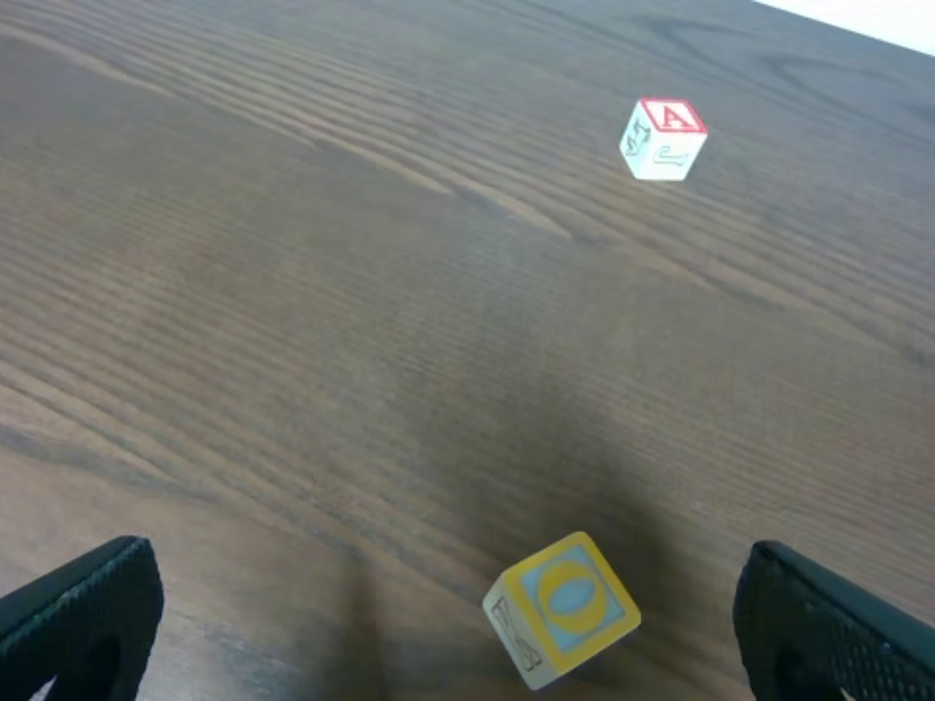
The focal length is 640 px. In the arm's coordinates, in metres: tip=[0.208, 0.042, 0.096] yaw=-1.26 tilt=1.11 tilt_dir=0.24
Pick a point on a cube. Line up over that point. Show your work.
Cube: pixel (561, 610)
Spot straight below the gripper: (384, 694)
Gap right in the image ≈ 0.044 m
Gap up in the image ≈ 0.017 m
Image right, in the arm's axes = (cos(yaw), sin(yaw)) = (cos(-1.26), sin(-1.26)) = (0.306, -0.952)
Image up, in the arm's axes = (-sin(yaw), cos(yaw)) = (0.952, 0.306)
Move = gap right · image right + gap up · image up = 0.044 · (0.306, -0.952) + 0.017 · (0.952, 0.306) = (0.030, -0.037) m
Goal = tip + move = (0.208, 0.042) + (0.030, -0.037) = (0.238, 0.005) m
Length of the move = √(0.030² + (-0.037)²) = 0.048 m
Lined up before the move (within 0.02 m)? 0.048 ≥ 0.02, so no
